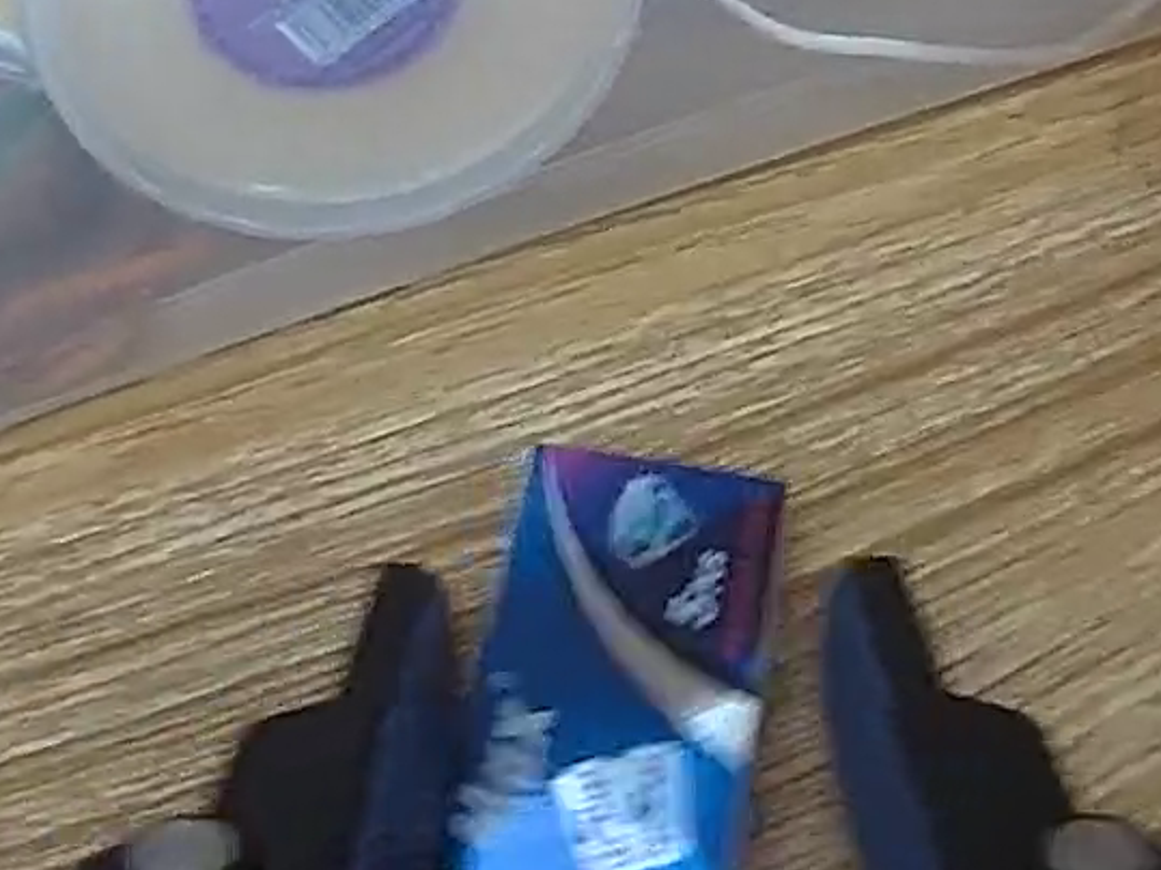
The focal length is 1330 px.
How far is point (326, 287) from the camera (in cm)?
15.0
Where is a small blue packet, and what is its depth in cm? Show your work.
Pixel: (617, 711)
Opposite edges: (480, 666), (760, 712)
Size in pixels = √((760 − 480)² + (712 − 666)²) = 284 px
Actual size ≈ 2.6 cm
Distance = focal length × actual size / size in pixels = 1330 × 2.6 / 284 = 12.2 cm
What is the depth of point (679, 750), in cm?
11.4
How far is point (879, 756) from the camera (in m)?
0.095
